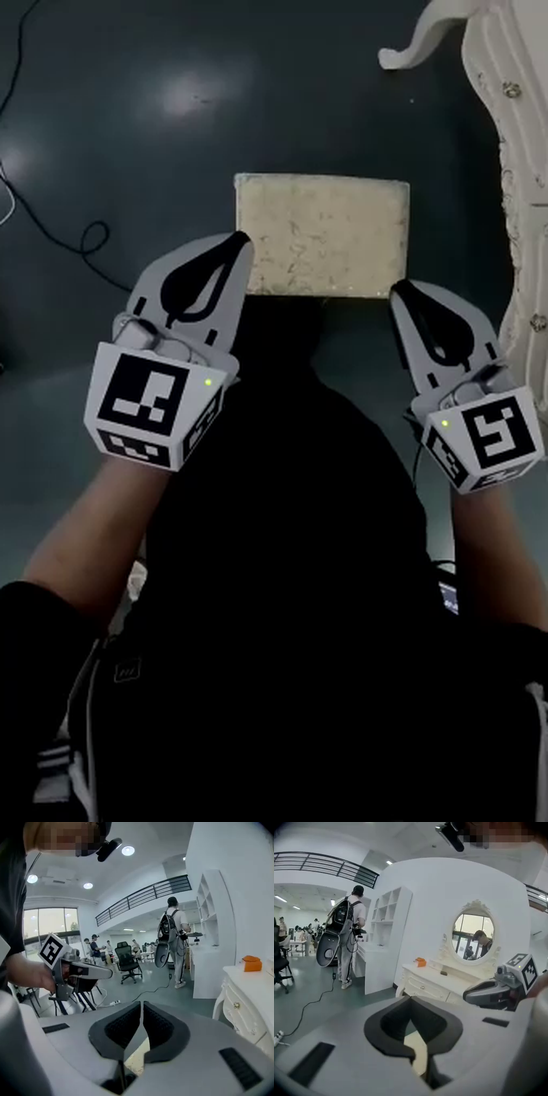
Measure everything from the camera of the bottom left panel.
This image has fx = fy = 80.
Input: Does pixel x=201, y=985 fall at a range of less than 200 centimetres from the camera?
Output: yep
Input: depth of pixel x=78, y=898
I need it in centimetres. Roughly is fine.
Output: ~347 centimetres
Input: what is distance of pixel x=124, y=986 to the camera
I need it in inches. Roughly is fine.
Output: ~77 inches
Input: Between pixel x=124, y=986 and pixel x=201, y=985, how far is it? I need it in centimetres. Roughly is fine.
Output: ~163 centimetres
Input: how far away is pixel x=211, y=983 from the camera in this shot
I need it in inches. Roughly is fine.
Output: ~35 inches
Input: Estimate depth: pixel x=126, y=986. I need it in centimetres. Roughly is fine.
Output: ~196 centimetres
